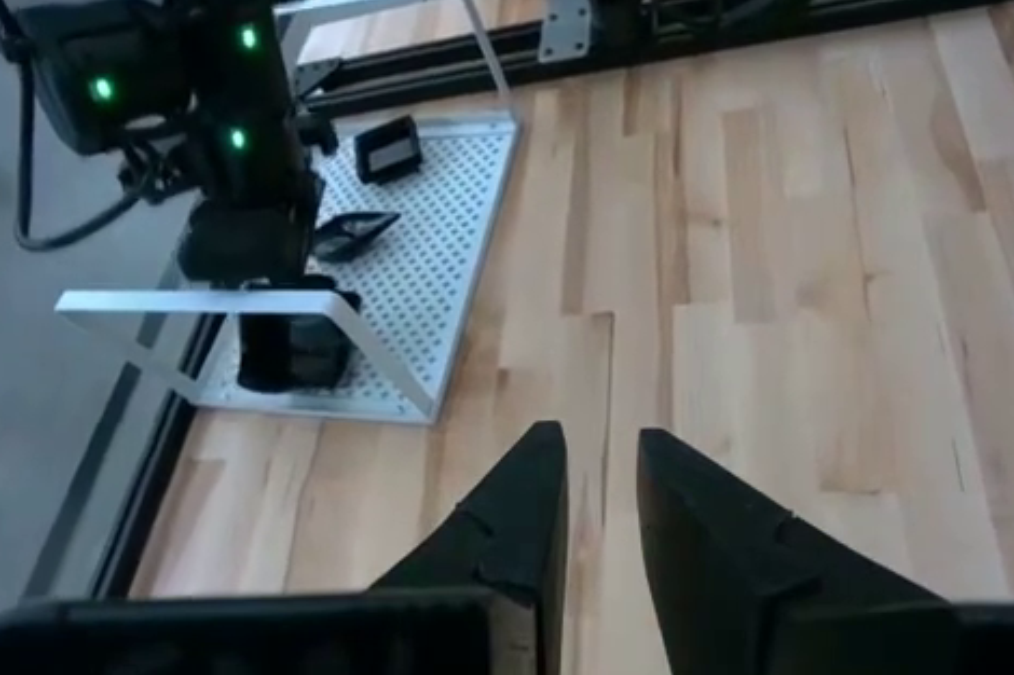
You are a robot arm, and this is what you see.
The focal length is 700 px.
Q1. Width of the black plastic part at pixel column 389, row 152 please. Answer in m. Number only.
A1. 0.062

